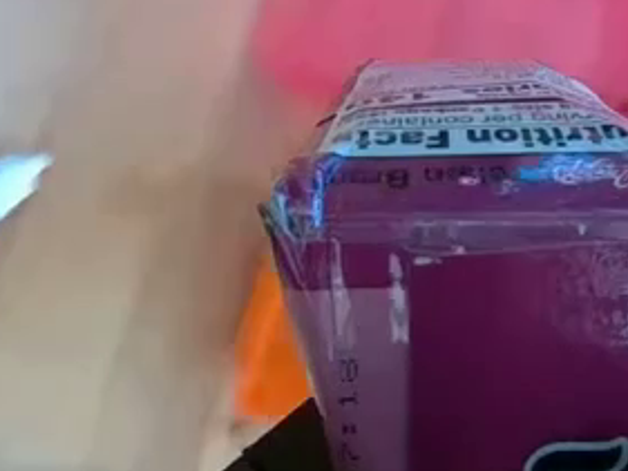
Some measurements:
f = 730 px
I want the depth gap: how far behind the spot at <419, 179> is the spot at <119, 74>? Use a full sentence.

The spot at <119, 74> sits deeper in the scene than the spot at <419, 179>, by 0.211 m.

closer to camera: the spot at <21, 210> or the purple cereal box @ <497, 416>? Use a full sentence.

Of the spot at <21, 210> and the purple cereal box @ <497, 416>, the one in front from the camera's view is the purple cereal box @ <497, 416>.

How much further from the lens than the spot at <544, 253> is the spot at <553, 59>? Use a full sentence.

The spot at <553, 59> sits deeper in the scene than the spot at <544, 253>, by 0.295 m.

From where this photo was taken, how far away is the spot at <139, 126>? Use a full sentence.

Along the camera's viewing axis, the spot at <139, 126> is 0.277 m out.

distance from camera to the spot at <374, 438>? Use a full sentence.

Looking through the camera, the spot at <374, 438> is about 0.065 m away.

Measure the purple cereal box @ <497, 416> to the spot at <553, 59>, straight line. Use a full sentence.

In the real scene, the purple cereal box @ <497, 416> and the spot at <553, 59> are separated by 0.324 m, point to point.

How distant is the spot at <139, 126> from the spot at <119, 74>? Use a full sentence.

The direct distance between the spot at <119, 74> and the spot at <139, 126> works out to 0.019 m.

